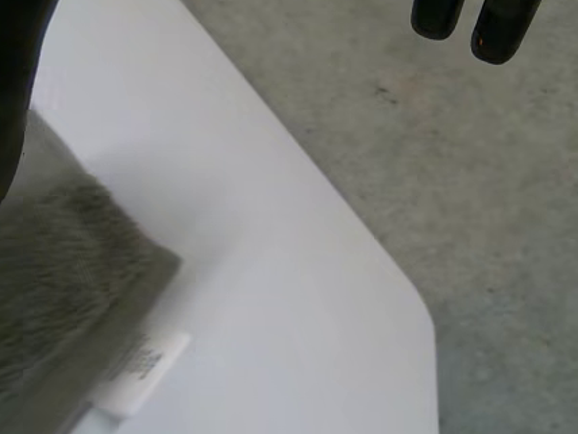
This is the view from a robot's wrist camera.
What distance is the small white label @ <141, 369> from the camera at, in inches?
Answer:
About 9.9 in
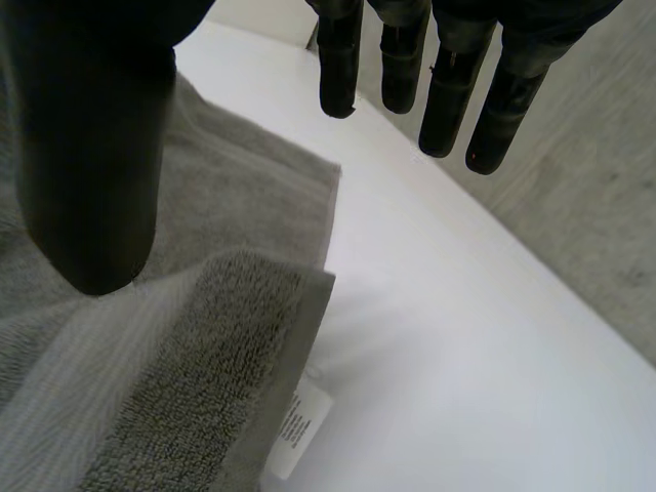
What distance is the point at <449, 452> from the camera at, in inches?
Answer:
About 11.5 in
